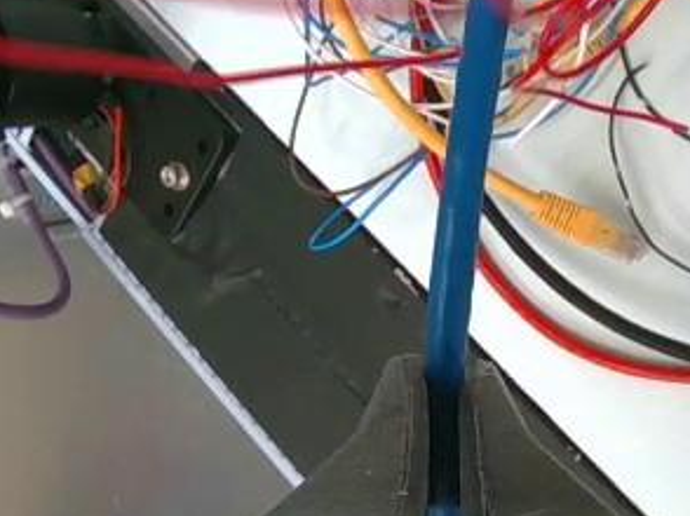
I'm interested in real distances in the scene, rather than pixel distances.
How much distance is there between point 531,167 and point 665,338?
0.084 m

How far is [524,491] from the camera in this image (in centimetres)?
8.7

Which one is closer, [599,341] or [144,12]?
[599,341]

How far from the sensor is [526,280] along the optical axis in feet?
1.188

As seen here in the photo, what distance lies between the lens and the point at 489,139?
123mm

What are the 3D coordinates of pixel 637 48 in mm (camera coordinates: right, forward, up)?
(104, 317, 75)

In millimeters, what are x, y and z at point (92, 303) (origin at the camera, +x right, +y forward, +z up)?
(-138, 526, -25)

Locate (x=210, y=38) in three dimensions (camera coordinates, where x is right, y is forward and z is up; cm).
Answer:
(-6.2, 44.2, 10.3)

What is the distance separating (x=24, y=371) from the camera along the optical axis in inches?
22.69

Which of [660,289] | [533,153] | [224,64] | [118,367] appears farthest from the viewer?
[118,367]

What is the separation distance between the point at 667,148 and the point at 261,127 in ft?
0.626

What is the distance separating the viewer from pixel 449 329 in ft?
0.414

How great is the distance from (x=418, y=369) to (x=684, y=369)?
0.741ft

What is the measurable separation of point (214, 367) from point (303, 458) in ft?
0.218

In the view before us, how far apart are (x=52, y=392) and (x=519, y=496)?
1.694 feet

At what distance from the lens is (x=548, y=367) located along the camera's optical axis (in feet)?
1.188

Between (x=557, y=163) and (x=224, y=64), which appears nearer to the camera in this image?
(x=557, y=163)

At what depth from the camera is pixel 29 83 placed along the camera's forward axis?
1.399 ft

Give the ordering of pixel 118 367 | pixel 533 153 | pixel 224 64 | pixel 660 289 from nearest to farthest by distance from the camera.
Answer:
pixel 660 289 < pixel 533 153 < pixel 224 64 < pixel 118 367

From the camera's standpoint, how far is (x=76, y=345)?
54.2cm

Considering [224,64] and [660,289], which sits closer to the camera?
[660,289]

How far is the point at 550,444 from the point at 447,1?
0.182 meters

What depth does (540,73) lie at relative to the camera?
0.337 m
